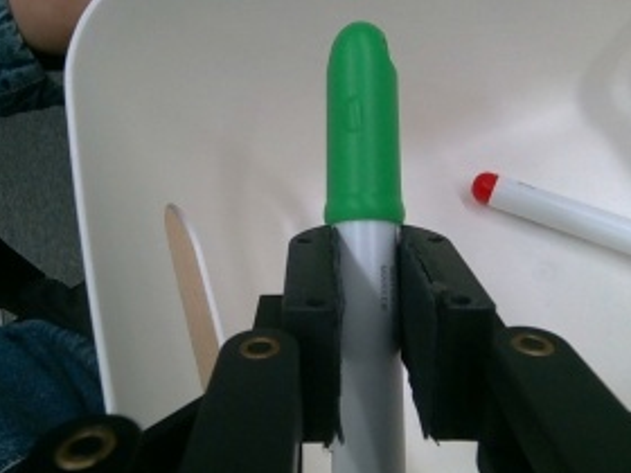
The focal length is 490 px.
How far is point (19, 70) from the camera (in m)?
0.28
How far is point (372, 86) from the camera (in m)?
0.10
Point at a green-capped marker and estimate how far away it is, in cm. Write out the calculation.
Position in the image: (361, 77)
Edge pixels: (327, 123), (397, 123)
Apparent size = 397 - 327 = 70 px
Actual size ≈ 1.5 cm
Distance = focal length × actual size / apparent size = 490 × 1.5 / 70 = 10.5 cm
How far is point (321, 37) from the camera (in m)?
0.17
